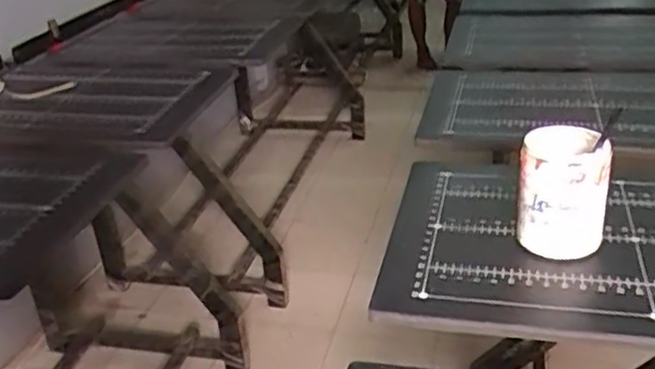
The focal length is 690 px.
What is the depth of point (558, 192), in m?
0.803
